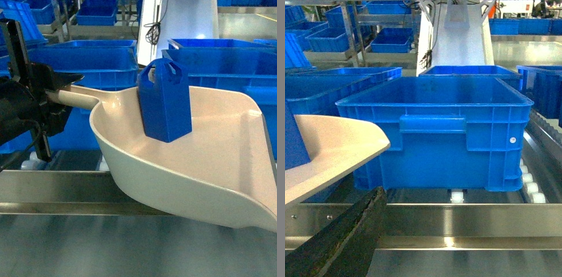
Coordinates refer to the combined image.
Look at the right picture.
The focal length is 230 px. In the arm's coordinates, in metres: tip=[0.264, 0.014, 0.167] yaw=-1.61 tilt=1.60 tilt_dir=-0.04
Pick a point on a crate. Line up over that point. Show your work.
Crate: at (436, 135)
Where the gripper would land: (473, 270)
Offset right in the picture ≈ -0.047 m
Offset up in the picture ≈ 0.261 m
Picture right, in the arm's axes = (cos(yaw), sin(yaw)) = (cos(-1.61), sin(-1.61)) = (-0.039, -0.999)
Picture up, in the arm's axes = (-sin(yaw), cos(yaw)) = (0.999, -0.039)
Move = offset right · picture right + offset up · picture up = -0.047 · (-0.039, -0.999) + 0.261 · (0.999, -0.039) = (0.263, 0.037) m
Target = tip + move = (0.264, 0.014) + (0.263, 0.037) = (0.527, 0.051) m
Distance to move = √(0.263² + 0.037²) = 0.266 m
Lined up before moving (within 0.02 m)? 0.266 ≥ 0.02, so no
